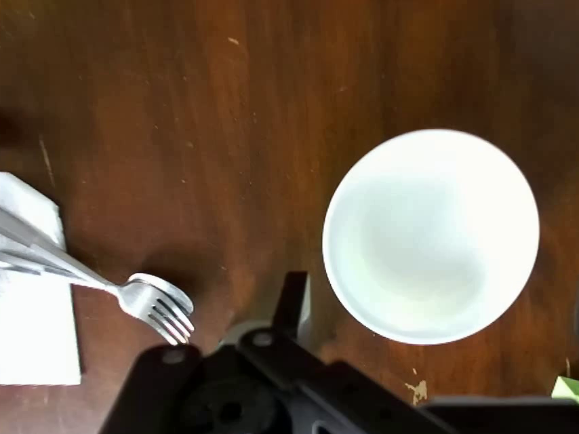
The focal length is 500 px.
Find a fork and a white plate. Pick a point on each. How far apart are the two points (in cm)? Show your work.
Fork: pixel (147, 304), depth ≈ 37.4 cm
White plate: pixel (430, 222), depth ≈ 35.7 cm
Difference in the image plane ≈ 21.9 cm
Depth difference = 37.4 - 35.7 = 1.7 cm
Distance = sqrt(difference in the image plane^2 + depth difference^2) = sqrt(21.9^2 + 1.7^2) = 22.0 cm
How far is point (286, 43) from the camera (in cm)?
33.9
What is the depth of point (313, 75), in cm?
34.4
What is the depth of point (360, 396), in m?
0.089
